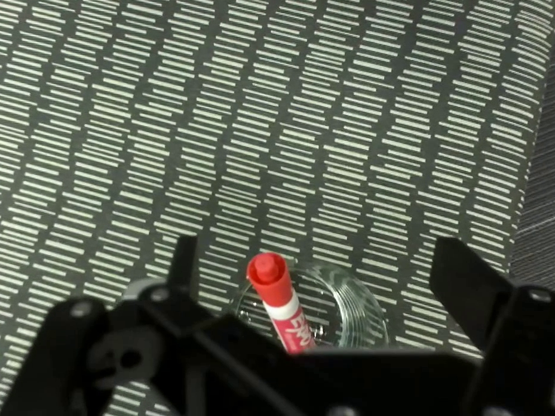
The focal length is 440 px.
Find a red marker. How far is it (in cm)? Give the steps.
Position in the image: (266, 268)
Endpoints: (265, 308), (297, 296)
Apparent span = √((297 - 265)² + (308 - 296)²) = 34 px
Real span ≈ 1.6 cm
Depth = focal length × real span / apparent span = 440 × 1.6 / 34 = 20.7 cm
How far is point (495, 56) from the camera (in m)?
0.315
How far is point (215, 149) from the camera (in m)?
0.309
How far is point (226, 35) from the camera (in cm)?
32.1
